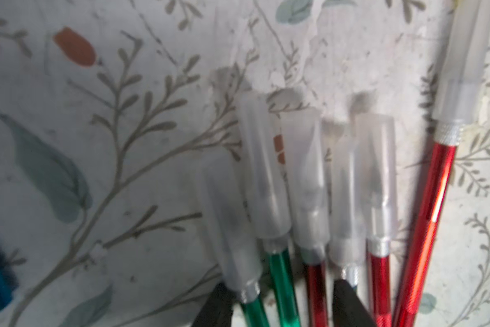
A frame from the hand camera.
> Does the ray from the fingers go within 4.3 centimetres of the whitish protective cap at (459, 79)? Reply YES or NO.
NO
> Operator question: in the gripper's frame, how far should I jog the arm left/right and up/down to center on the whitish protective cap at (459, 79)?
5.7 centimetres to the right, 6.4 centimetres up
